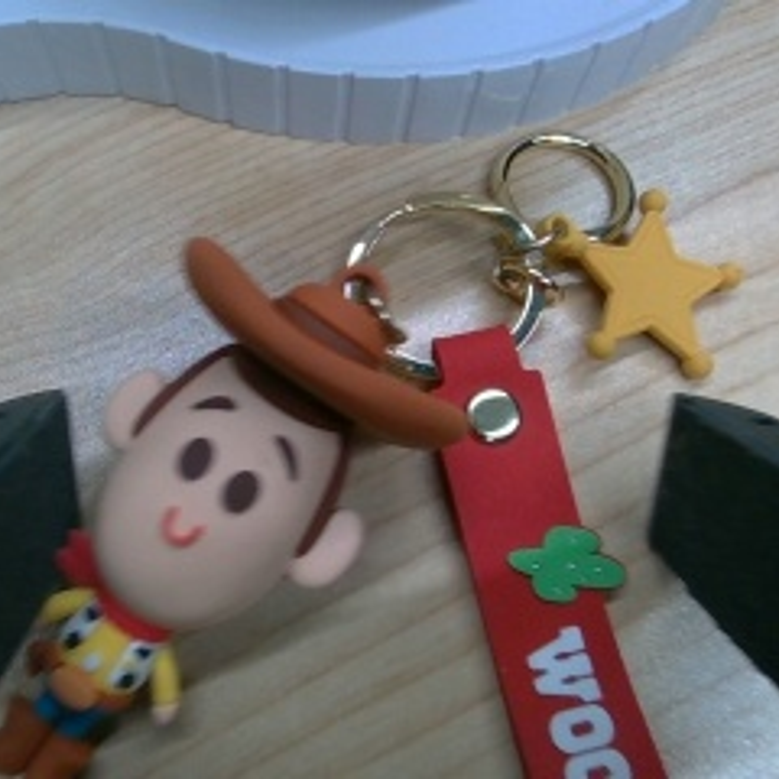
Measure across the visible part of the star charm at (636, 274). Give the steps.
True span ≈ 2.6 cm
Edges: (545, 252), (709, 292)
Apparent span = √((709 - 545)² + (292 - 252)²) = 169 px
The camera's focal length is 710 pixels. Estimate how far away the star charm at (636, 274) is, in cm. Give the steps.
Depth = focal length × true span / apparent span = 710 × 2.6 / 169 = 10.9 cm
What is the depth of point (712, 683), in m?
0.094
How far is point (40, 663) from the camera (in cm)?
7.9
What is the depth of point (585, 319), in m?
0.111
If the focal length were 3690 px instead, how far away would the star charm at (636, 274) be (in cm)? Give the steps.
Depth = focal length × true span / apparent span = 3690 × 2.6 / 169 = 56.8 cm
